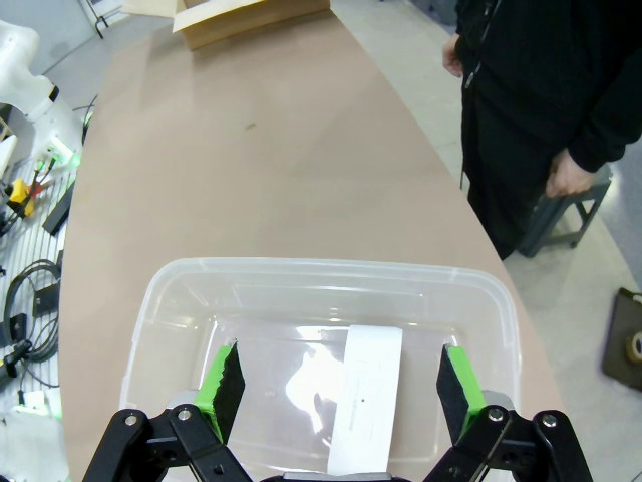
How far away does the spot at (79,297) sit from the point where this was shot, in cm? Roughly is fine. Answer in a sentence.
The depth of the spot at (79,297) is 45 cm.
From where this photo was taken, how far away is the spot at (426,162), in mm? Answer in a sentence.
Looking through the camera, the spot at (426,162) is about 470 mm away.
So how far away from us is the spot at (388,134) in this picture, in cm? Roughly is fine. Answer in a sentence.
The distance between the lens and the spot at (388,134) is 50 cm.
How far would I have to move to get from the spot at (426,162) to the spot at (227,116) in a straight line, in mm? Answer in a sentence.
distance from the spot at (426,162) to the spot at (227,116) is roughly 335 mm
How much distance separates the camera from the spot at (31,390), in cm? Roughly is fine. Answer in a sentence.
The depth of the spot at (31,390) is 53 cm.
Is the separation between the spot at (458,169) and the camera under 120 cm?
Nope
